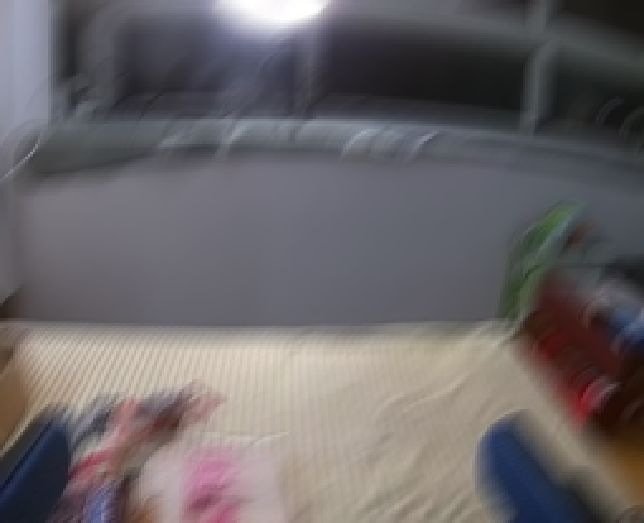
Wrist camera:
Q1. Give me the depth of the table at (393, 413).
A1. The distance from the camera to the table at (393, 413) is 17.7 inches.

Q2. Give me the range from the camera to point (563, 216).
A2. From the look of it, point (563, 216) is 40.1 inches from the camera.

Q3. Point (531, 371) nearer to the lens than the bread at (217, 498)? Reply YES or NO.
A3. NO

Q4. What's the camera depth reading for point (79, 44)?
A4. From the look of it, point (79, 44) is 50.4 inches from the camera.

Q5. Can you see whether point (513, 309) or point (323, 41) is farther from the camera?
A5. Of point (513, 309) and point (323, 41), the camera is farther from point (323, 41).

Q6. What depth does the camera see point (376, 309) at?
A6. The picture puts point (376, 309) at a depth of 42.6 inches.

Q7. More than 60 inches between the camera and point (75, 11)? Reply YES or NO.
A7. NO

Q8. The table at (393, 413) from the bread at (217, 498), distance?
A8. In the real scene, the table at (393, 413) and the bread at (217, 498) are separated by 8.1 inches, point to point.

